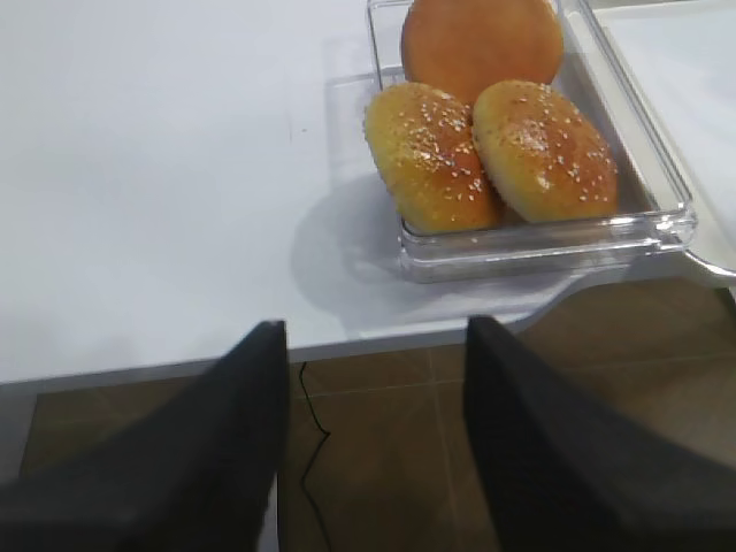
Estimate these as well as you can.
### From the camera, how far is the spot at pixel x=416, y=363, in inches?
43.6 in

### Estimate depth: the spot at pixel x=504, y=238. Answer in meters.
0.263 m

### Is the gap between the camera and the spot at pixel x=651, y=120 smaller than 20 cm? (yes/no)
No

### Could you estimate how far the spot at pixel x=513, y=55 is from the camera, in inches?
12.8 in

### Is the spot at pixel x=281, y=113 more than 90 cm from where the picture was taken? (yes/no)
No

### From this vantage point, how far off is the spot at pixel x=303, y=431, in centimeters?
105.4 cm

